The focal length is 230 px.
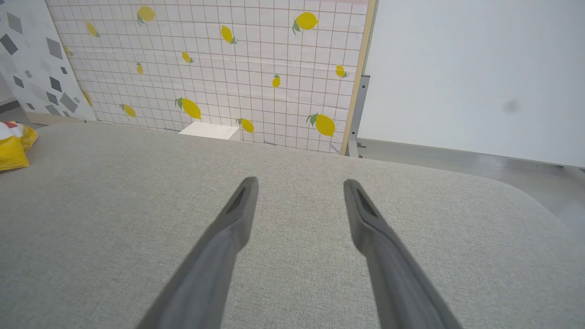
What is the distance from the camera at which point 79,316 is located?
18.4 cm

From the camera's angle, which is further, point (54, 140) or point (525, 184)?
point (525, 184)

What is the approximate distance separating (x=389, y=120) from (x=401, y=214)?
859 millimetres

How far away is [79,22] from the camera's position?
0.858m

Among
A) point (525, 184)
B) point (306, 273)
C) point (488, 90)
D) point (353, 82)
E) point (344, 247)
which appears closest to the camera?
point (306, 273)

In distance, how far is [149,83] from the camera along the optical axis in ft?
3.147

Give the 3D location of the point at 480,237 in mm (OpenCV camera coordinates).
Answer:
(240, 93, 281)

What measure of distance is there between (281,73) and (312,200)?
66.0cm

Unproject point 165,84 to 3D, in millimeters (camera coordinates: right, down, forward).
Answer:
(-543, -344, 950)

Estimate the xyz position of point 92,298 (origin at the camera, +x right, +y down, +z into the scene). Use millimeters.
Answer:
(-183, 122, 196)

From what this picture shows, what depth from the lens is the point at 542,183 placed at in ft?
3.390

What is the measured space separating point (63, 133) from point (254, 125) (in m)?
0.627

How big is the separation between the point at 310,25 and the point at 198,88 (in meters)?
0.512

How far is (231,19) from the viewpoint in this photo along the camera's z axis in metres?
0.767

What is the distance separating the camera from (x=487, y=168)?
1.096 meters

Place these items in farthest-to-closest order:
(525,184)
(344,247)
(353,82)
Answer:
(525,184) → (353,82) → (344,247)

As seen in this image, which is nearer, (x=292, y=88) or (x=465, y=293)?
(x=465, y=293)

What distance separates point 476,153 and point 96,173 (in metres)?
1.392

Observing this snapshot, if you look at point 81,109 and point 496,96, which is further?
point 81,109

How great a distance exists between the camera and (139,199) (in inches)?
11.63

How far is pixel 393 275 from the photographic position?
0.063 metres

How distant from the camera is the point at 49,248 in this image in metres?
0.230

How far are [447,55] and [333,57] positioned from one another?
0.477 metres
